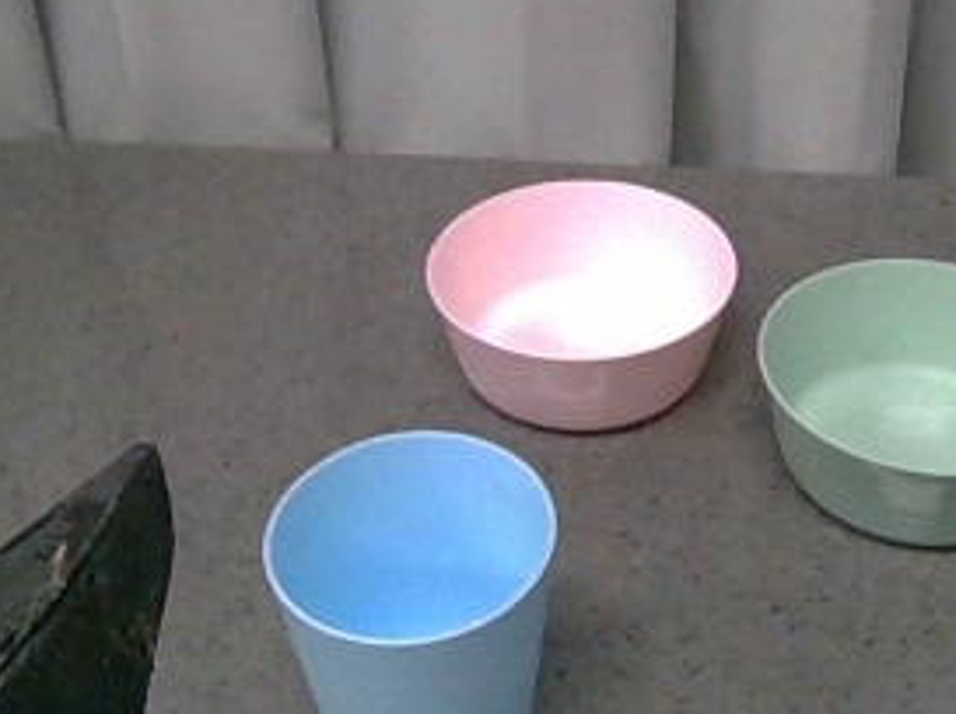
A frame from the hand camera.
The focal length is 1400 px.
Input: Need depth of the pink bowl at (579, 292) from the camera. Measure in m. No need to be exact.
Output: The depth is 0.59 metres.
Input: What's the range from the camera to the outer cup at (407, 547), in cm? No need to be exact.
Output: Around 41 centimetres.
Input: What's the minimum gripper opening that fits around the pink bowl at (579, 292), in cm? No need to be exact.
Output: Probably around 11 centimetres.
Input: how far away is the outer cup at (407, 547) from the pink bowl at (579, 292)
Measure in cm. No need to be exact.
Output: That's roughly 19 centimetres.
